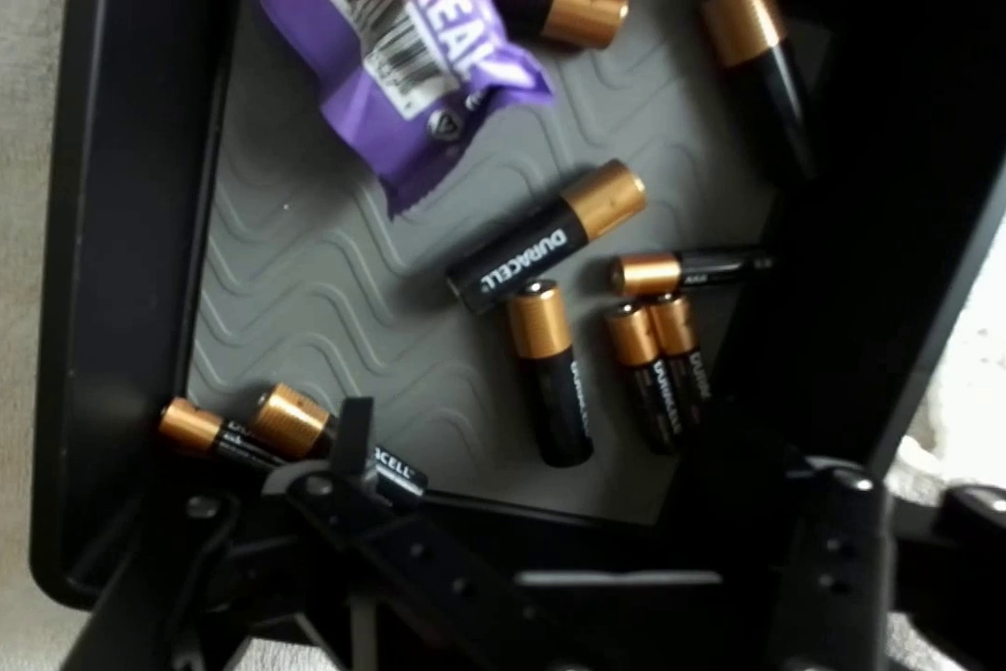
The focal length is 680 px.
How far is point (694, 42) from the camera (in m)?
0.160
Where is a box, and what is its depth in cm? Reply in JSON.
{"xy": [117, 280], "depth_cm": 13.6}
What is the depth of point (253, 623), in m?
0.117
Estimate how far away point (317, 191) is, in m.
0.166
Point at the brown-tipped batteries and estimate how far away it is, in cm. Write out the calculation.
Location: (545, 239)
Opposite edges: (455, 293), (637, 175)
Apparent span = sqrt((637 - 455)^2 + (293 - 175)^2) = 217 px
Real span ≈ 4.9 cm
Distance = focal length * real span / apparent span = 680 * 4.9 / 217 = 15.4 cm
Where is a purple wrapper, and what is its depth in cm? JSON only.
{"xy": [411, 112], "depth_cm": 13.6}
